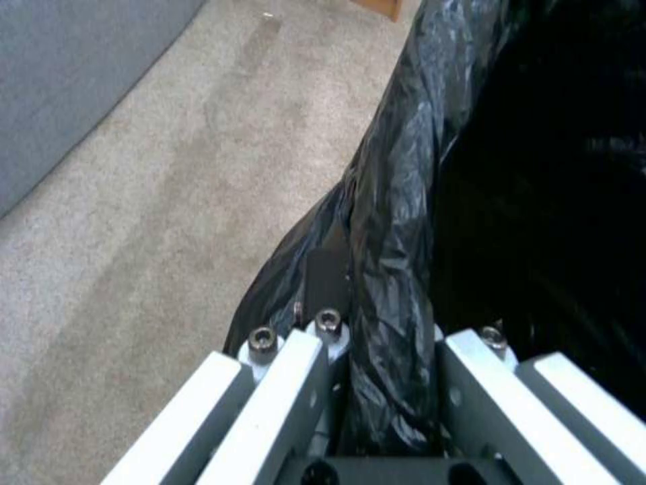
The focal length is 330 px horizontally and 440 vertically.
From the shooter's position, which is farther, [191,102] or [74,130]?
[191,102]

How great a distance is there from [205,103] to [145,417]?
1.369 feet

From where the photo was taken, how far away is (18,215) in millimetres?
433

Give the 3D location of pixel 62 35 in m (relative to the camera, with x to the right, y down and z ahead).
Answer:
(-0.344, -0.206, 0.428)

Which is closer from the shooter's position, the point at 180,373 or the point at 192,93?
the point at 180,373

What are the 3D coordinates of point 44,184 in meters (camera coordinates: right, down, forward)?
(-0.395, -0.063, 0.461)

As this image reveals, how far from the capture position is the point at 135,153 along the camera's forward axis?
20.48 inches

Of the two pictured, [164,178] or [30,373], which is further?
[164,178]

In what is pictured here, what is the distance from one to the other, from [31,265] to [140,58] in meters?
0.317

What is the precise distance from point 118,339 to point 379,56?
0.715 meters

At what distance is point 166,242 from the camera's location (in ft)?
1.514

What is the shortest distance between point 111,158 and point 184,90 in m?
0.169

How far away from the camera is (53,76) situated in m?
0.430

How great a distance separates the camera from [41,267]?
0.410 m

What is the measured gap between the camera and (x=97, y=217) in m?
0.458

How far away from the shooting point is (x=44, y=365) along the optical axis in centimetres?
36.3

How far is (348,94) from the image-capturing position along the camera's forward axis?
2.334 feet
